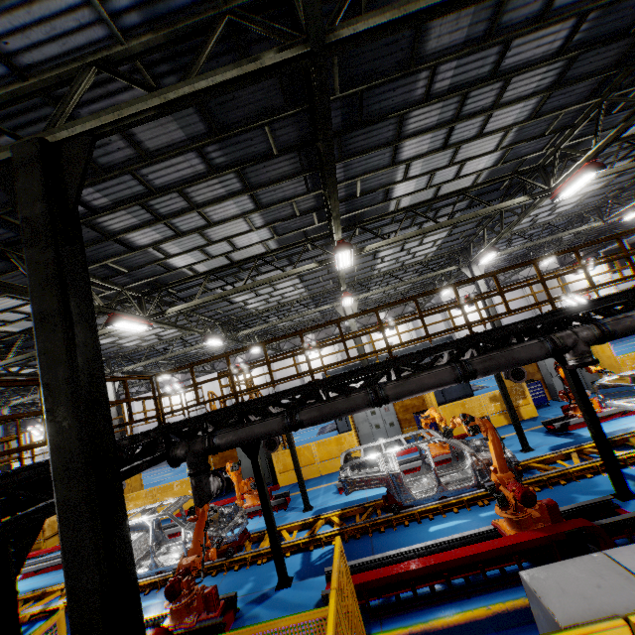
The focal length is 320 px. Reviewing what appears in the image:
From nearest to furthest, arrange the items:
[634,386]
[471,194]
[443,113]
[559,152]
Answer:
[443,113] < [634,386] < [559,152] < [471,194]

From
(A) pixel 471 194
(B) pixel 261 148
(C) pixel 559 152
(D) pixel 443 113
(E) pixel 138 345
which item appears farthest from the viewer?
(E) pixel 138 345

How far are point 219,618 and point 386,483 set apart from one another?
455 centimetres

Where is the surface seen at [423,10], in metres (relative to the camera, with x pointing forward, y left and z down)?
(3.77, -1.26, -3.65)

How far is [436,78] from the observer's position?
6289 millimetres

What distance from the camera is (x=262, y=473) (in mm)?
7703

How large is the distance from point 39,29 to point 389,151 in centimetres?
675

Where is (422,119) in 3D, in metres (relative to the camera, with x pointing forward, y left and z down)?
(7.30, -2.41, -4.55)

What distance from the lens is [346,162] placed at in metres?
8.02

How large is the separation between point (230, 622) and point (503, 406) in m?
13.0

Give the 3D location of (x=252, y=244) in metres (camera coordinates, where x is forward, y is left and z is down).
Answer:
(10.77, 2.21, -2.47)

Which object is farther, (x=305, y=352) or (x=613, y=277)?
(x=613, y=277)

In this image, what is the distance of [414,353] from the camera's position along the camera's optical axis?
770 centimetres

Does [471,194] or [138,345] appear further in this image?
[138,345]

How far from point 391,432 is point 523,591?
10581 mm

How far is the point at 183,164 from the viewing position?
21.5 ft

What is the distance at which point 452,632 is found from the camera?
4852 mm

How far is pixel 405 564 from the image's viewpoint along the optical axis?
5777 millimetres

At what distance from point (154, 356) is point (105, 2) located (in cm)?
2297

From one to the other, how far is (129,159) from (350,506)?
34.8 feet

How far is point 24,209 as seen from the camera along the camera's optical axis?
3766mm

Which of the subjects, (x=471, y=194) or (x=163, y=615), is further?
(x=471, y=194)

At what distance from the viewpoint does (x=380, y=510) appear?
9336 mm
